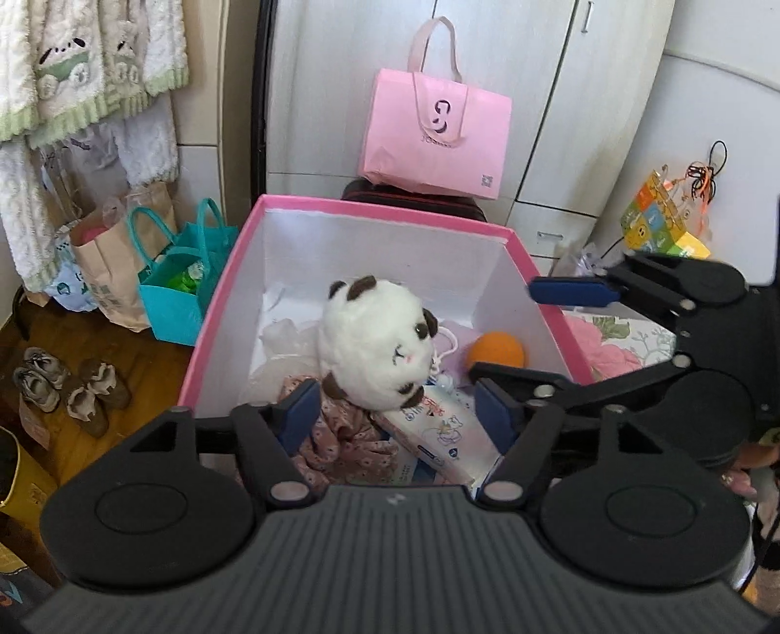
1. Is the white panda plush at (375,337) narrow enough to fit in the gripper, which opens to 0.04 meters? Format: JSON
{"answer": false}
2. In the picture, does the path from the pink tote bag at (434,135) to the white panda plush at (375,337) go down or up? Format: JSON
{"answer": "down"}
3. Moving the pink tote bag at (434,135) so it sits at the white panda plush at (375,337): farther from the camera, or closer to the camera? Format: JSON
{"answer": "closer"}
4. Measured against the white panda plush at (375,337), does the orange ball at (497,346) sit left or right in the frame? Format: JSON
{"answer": "right"}
